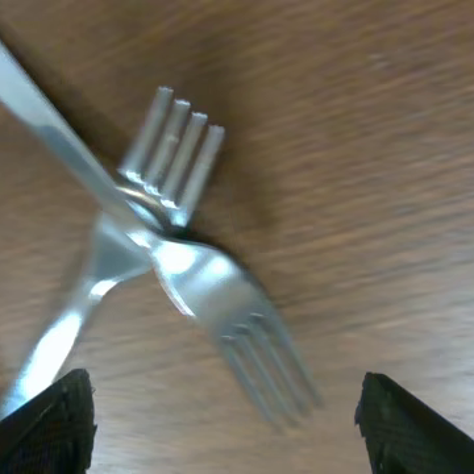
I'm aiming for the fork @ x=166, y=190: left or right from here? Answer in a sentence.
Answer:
In the photo, the fork @ x=166, y=190 is found to the left of the gripper.
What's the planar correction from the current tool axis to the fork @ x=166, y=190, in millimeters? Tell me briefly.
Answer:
The gripper should go 19mm left and 27mm up.
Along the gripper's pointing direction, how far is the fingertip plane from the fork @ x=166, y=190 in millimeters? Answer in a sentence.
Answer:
The forward offset of the fork @ x=166, y=190 from the gripper's fingertips along the approach axis is 61mm.
